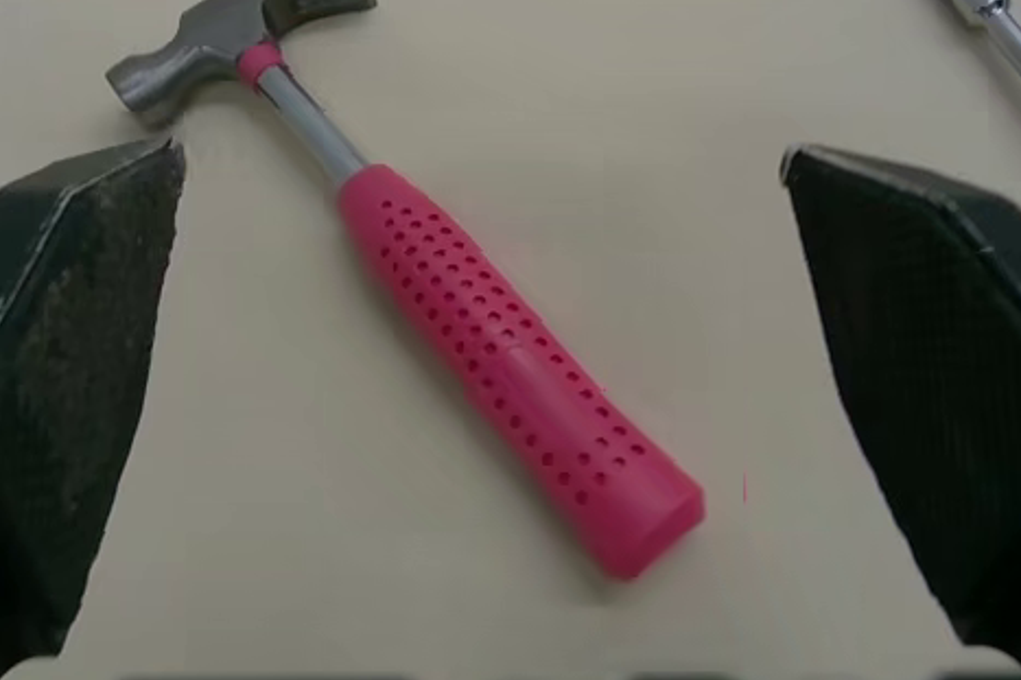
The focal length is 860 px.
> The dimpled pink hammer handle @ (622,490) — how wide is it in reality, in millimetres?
My estimate is 20 millimetres.
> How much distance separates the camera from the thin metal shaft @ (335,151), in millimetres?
About 191 millimetres.
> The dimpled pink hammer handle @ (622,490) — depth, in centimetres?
The depth is 14.8 centimetres.
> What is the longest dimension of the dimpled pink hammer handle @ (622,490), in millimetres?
Looks like 96 millimetres.
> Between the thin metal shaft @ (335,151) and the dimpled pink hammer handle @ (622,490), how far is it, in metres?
roughly 0.094 metres
